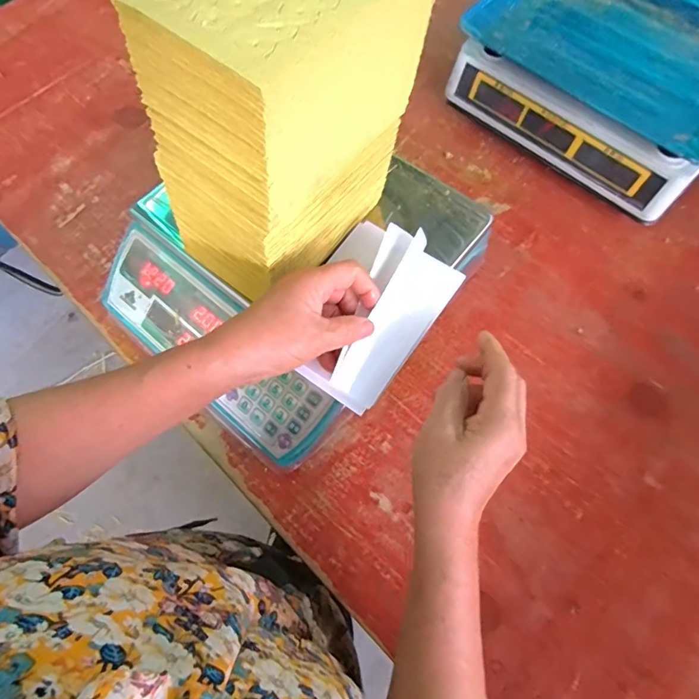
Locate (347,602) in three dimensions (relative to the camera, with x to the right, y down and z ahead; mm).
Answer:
(-2, 233, 411)

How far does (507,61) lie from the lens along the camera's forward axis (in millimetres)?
546

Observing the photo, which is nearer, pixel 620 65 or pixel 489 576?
pixel 489 576

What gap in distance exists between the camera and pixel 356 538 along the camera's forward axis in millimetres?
431

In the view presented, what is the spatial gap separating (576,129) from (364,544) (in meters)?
0.524

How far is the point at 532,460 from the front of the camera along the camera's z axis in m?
0.452

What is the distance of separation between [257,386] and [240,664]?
242mm

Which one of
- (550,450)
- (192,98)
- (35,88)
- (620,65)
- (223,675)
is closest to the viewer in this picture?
(223,675)

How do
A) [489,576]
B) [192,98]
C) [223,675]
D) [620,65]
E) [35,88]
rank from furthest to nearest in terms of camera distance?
[35,88] > [620,65] > [489,576] > [192,98] > [223,675]

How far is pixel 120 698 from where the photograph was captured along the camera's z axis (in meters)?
0.158

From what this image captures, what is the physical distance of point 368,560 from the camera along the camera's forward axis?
423mm

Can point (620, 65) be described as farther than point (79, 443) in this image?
Yes

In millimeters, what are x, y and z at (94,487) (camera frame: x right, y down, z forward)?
(-699, 377, 1224)

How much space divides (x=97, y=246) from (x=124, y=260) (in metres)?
0.127

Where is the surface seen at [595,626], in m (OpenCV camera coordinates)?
(0.217, 0.245, 0.394)

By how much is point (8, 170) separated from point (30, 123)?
0.086 metres

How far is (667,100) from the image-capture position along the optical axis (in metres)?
0.502

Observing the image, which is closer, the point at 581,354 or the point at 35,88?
the point at 581,354

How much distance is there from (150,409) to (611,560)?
42.1 cm

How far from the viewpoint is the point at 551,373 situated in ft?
1.592

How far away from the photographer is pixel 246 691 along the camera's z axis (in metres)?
0.211

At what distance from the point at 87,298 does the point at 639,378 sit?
635 mm

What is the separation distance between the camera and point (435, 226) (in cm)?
43.6
